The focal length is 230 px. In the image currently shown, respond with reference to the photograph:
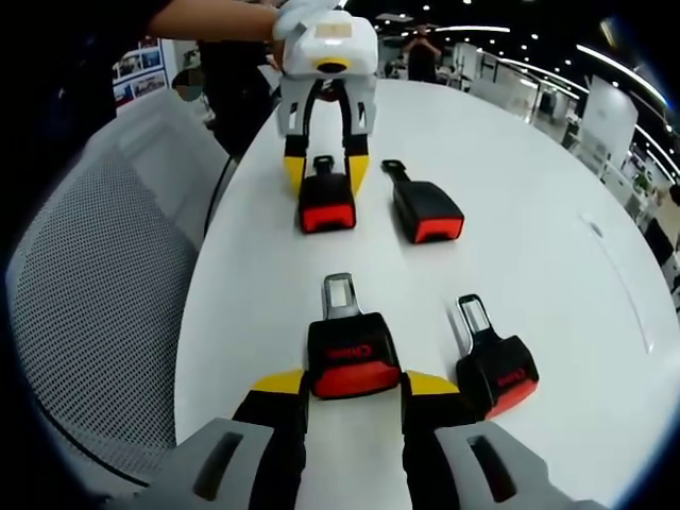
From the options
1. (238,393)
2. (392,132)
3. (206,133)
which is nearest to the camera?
(238,393)

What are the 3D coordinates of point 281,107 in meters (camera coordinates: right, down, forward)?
(-0.063, -0.149, 0.171)

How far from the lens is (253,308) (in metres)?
0.161

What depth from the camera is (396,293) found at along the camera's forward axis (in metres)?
0.166

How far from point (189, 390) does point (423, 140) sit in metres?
0.471

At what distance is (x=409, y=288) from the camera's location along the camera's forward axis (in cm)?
16.8

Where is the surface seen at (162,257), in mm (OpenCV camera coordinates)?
(-209, -7, 191)

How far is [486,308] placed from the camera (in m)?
0.153

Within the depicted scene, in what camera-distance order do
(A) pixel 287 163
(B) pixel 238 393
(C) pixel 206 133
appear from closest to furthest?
1. (B) pixel 238 393
2. (A) pixel 287 163
3. (C) pixel 206 133

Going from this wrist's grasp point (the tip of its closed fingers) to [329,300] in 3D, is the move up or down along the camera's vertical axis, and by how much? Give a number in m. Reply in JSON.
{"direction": "up", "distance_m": 0.036}

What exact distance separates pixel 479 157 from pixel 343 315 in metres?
0.370

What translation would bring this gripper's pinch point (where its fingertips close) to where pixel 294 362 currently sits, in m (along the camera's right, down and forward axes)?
(-0.038, 0.003, 0.010)

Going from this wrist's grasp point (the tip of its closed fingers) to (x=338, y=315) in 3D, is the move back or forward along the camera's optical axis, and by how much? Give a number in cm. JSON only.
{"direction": "forward", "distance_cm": 2.4}

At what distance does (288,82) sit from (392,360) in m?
0.238

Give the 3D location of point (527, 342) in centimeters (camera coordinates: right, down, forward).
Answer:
(14.5, 6.4, 13.1)

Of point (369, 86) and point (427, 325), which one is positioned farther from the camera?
point (369, 86)

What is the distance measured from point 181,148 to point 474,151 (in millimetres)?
501

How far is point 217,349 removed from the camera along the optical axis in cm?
14.0

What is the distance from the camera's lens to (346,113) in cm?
19.1

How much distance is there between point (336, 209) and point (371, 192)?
7.3 cm

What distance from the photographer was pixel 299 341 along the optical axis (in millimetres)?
145

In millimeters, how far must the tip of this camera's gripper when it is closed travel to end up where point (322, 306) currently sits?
52

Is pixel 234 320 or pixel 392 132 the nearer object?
pixel 234 320

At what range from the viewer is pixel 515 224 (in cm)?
21.3

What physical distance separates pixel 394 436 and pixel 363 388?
0.048m

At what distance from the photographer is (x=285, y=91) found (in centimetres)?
16.2

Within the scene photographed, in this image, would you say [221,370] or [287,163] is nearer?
[221,370]
